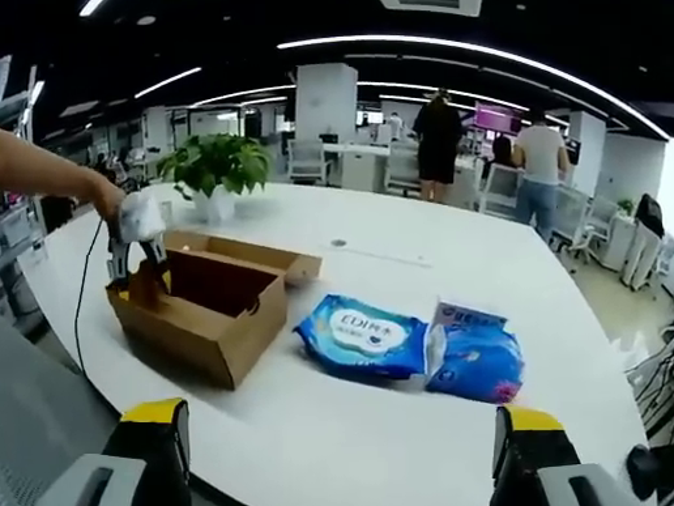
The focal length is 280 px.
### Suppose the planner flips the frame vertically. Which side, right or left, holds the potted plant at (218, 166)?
left

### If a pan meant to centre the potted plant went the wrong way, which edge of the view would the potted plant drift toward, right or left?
left

